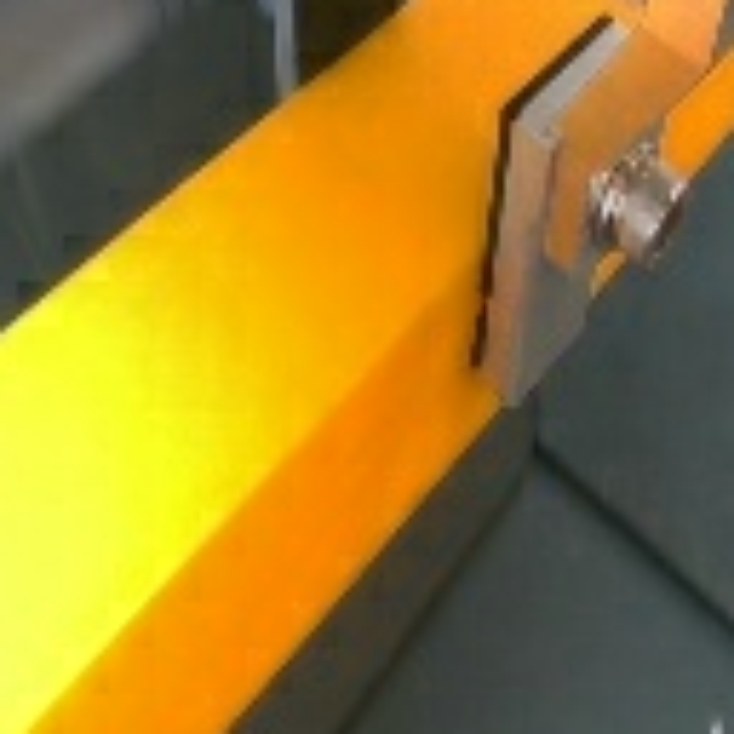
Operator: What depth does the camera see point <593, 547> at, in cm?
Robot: 40.6 centimeters
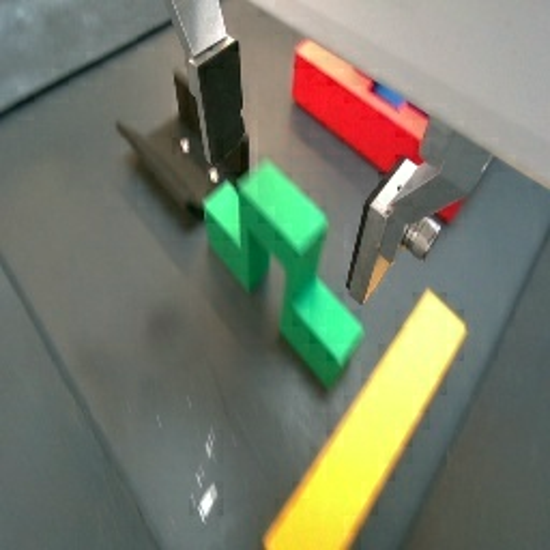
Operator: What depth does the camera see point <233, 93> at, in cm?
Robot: 15.9 centimeters
